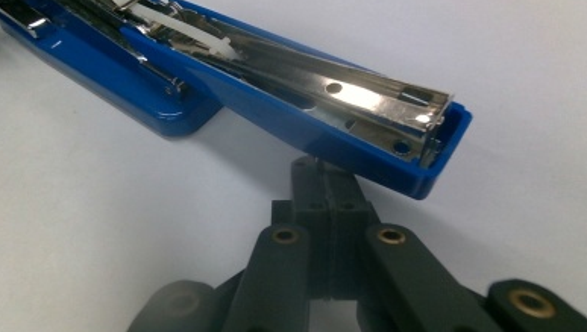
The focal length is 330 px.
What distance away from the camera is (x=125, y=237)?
0.107m

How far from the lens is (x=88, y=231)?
0.108 metres

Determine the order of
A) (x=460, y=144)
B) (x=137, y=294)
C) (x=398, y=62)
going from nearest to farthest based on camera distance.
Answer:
(x=137, y=294) → (x=460, y=144) → (x=398, y=62)

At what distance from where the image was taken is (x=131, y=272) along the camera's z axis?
102mm

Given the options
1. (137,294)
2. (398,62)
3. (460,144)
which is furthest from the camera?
(398,62)

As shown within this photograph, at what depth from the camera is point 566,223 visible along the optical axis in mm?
110

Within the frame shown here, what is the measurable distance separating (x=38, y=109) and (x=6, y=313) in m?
0.080

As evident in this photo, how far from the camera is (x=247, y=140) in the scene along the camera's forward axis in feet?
0.415

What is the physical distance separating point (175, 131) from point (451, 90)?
11.5cm

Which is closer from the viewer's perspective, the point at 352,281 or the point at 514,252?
the point at 352,281

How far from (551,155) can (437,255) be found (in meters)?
0.063

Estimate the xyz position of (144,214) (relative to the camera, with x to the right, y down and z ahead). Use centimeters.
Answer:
(-5.1, 1.6, 11.1)

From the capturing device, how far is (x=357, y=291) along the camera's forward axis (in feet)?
0.248

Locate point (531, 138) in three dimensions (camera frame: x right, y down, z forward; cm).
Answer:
(9.2, -1.1, 12.8)

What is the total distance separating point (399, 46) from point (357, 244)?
0.116 metres

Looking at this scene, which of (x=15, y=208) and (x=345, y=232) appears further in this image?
(x=15, y=208)

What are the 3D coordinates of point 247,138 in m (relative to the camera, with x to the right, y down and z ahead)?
(-0.018, -0.011, 0.127)

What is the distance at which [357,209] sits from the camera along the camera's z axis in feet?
0.241

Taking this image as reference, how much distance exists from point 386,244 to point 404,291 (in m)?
0.013

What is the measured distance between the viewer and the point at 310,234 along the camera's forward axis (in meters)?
0.075

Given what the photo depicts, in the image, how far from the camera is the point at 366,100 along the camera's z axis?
8.4cm

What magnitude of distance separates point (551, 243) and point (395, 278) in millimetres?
83

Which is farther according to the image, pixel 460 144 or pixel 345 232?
pixel 460 144
